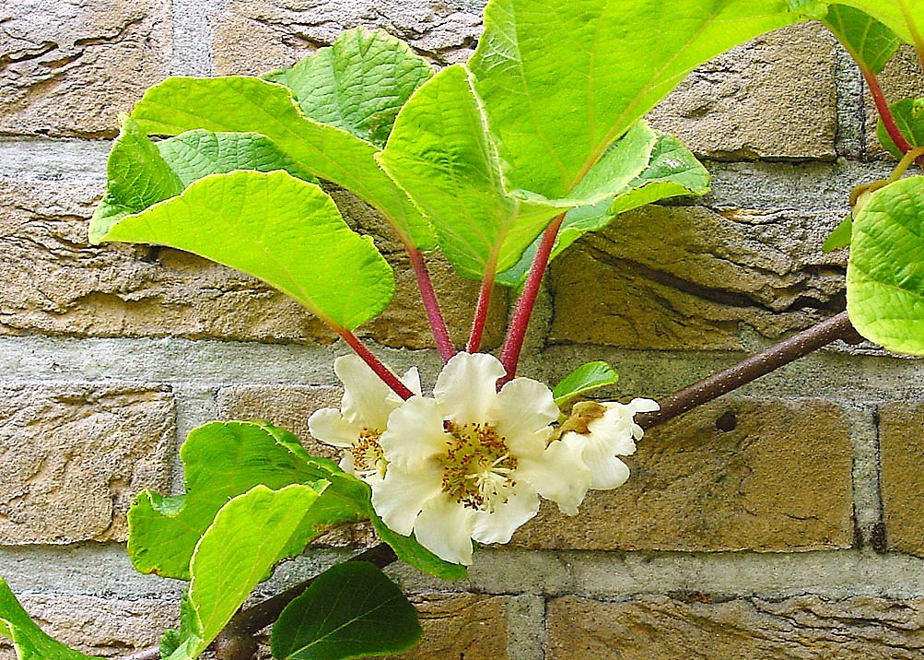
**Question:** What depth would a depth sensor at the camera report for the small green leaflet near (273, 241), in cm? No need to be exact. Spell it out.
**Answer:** forty centimetres

